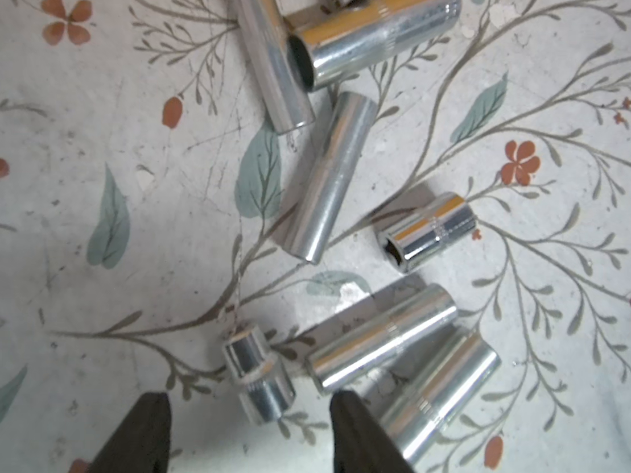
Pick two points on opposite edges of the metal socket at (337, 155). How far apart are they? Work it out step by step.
True size ~ 4.8 cm
Edge pixels: (299, 257), (361, 94)
Size in the image = sqrt((361 - 299)**2 + (257 - 94)**2) = 174 px
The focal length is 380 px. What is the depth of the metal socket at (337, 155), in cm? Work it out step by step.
Distance from the camera = focal length * true size / size in the image = 380 * 4.8 / 174 = 10.5 cm
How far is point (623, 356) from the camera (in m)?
0.134
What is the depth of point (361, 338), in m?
0.116
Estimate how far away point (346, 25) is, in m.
0.107
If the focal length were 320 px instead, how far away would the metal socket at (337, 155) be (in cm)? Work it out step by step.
Distance from the camera = focal length * true size / size in the image = 320 * 4.8 / 174 = 8.8 cm
